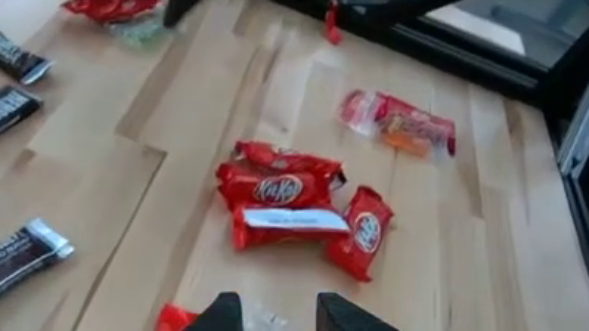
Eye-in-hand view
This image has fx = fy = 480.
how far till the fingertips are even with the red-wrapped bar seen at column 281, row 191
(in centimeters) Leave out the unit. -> 22.2
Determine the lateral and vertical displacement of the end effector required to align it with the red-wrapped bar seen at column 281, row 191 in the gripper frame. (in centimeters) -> 1.9 right, then 3.3 down
